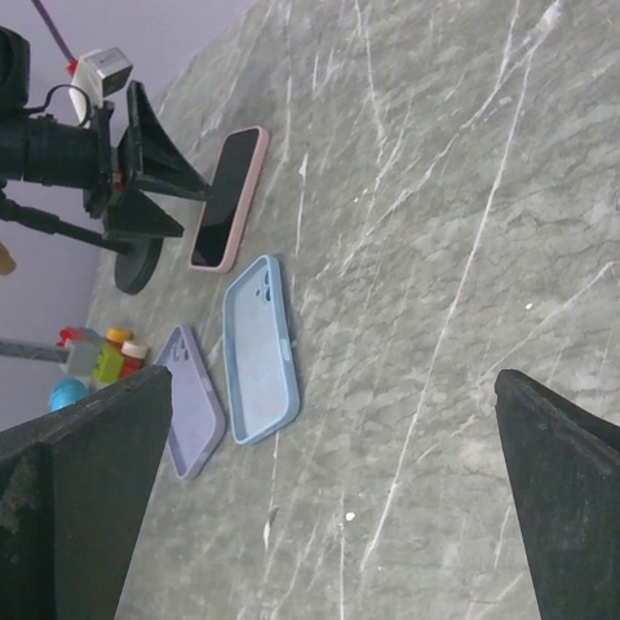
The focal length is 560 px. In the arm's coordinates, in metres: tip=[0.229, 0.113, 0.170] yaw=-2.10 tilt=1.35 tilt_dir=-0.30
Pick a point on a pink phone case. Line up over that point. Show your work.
Pink phone case: at (222, 268)
Where the gripper would land: (602, 442)
Error right in the picture ~ -0.331 m
Error up in the picture ~ 0.201 m
Picture right, in the arm's axes = (cos(yaw), sin(yaw)) = (cos(-2.10), sin(-2.10)) = (-0.505, -0.863)
Picture up, in the arm's axes = (-sin(yaw), cos(yaw)) = (0.863, -0.505)
Move = error right * picture right + error up * picture up = -0.331 * (-0.505, -0.863) + 0.201 * (0.863, -0.505) = (0.341, 0.184) m
Target = tip + move = (0.229, 0.113) + (0.341, 0.184) = (0.570, 0.297) m
Length of the move = sqrt(0.341**2 + 0.184**2) = 0.387 m
Lined up to begin with (within 0.02 m)? 0.387 >= 0.02, so no
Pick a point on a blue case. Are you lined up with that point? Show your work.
Blue case: at (260, 373)
Where the gripper would land: (602, 442)
Error right in the picture ~ -0.266 m
Error up in the picture ~ 0.084 m
Picture right, in the arm's axes = (cos(yaw), sin(yaw)) = (cos(-2.10), sin(-2.10)) = (-0.505, -0.863)
Picture up, in the arm's axes = (-sin(yaw), cos(yaw)) = (0.863, -0.505)
Move = error right * picture right + error up * picture up = -0.266 * (-0.505, -0.863) + 0.084 * (0.863, -0.505) = (0.207, 0.187) m
Target = tip + move = (0.229, 0.113) + (0.207, 0.187) = (0.436, 0.300) m
Length of the move = sqrt(0.207**2 + 0.187**2) = 0.279 m
Lined up (within 0.02 m)? 0.279 >= 0.02, so no
